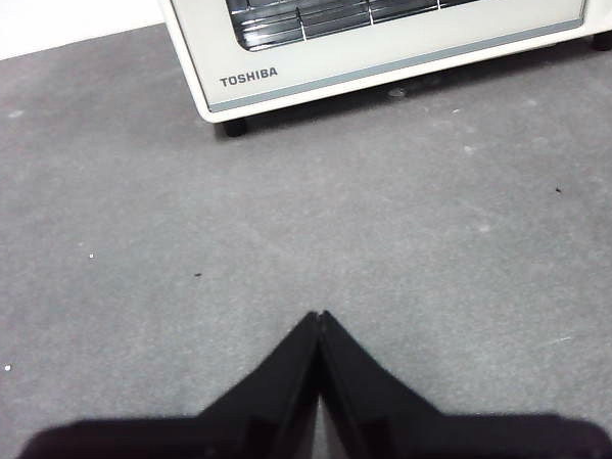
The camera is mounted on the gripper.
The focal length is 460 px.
**Question:** When you look at this photo, can you tell me which of the two, the point at column 542, row 139 or the point at column 102, row 351, is positioned farther away from the camera that took it? Return JSON.
**Answer:** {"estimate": "point at column 542, row 139"}

**Question:** What's the distance from my viewpoint to the point at column 127, row 291 (centimetres)? Return JSON.
**Answer:** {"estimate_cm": 27.6}

**Question:** Which is closer to where the photo was taken from, the point at column 279, row 245 or the point at column 395, row 158? Return JSON.
**Answer:** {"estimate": "point at column 279, row 245"}

**Question:** Estimate the real-world distance between the point at column 127, row 291 and the point at column 542, row 139. I need it in centimetres. Return JSON.
**Answer:** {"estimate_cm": 28.6}

